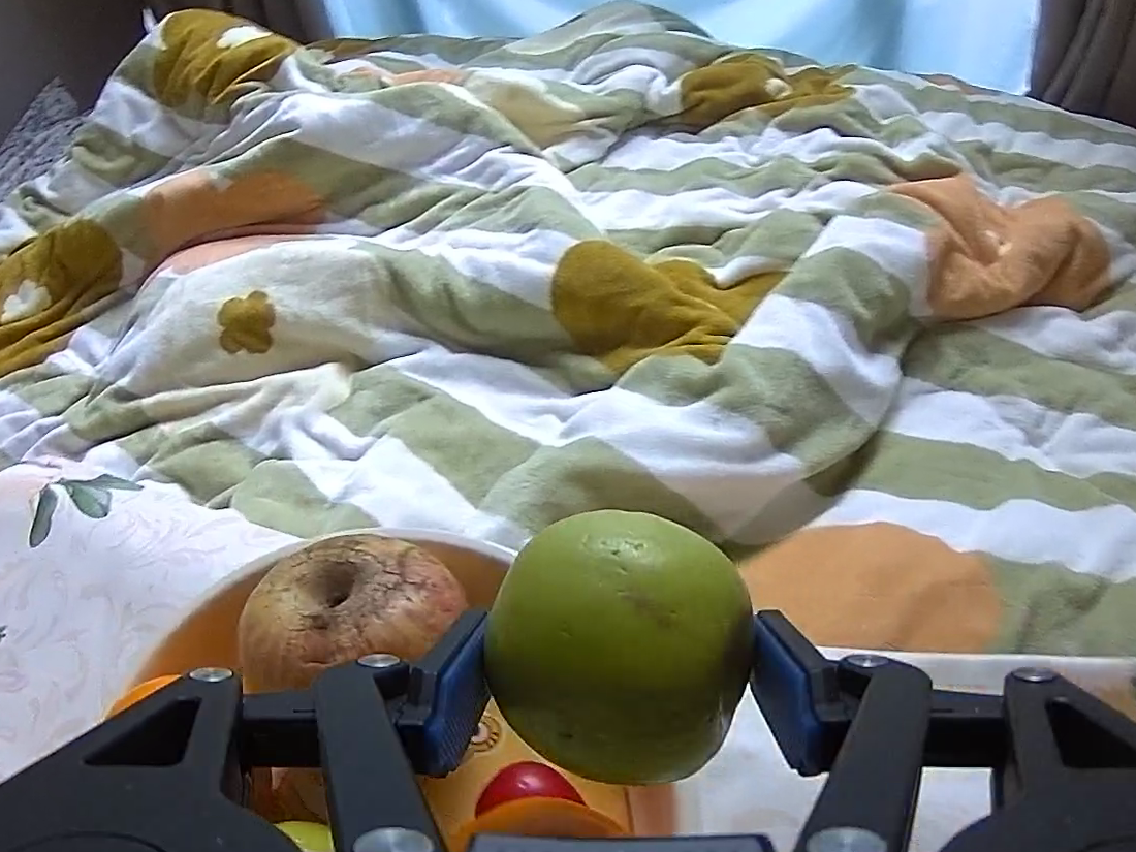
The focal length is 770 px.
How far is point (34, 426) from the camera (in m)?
0.65
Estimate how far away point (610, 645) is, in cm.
11.2
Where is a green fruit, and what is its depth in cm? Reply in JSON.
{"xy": [620, 630], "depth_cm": 11.3}
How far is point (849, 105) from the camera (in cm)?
80.9
